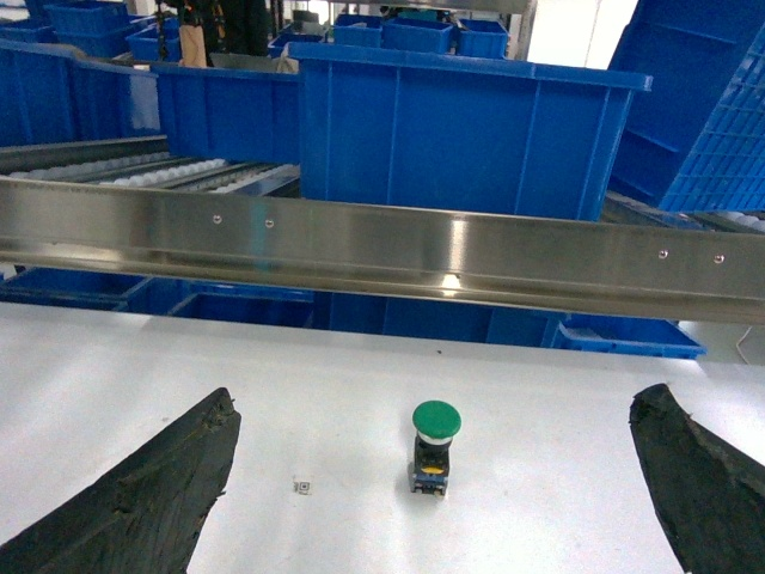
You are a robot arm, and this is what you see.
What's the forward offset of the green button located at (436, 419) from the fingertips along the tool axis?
The gripper's remaining advance to be level with the green button located at (436, 419) is 20.1cm.

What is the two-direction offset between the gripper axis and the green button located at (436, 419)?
In the gripper's own frame, pointing the fingers straight at the green button located at (436, 419) calls for a shift of 2.3cm right and 19.9cm down.

